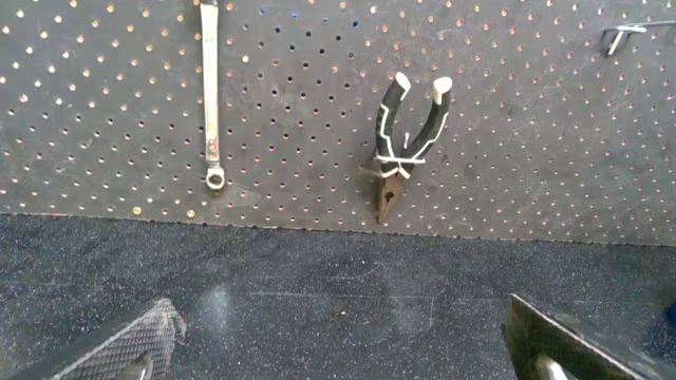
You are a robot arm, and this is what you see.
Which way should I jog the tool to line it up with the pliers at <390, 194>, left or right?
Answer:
Right
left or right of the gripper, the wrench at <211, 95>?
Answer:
Left
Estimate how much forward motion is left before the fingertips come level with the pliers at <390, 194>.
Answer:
25.2 centimeters
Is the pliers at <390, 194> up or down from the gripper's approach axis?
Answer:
Down
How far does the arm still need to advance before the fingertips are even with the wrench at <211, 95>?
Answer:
22.5 centimeters
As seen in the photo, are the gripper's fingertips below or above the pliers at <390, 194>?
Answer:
Below
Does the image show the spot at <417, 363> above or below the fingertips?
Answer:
Below
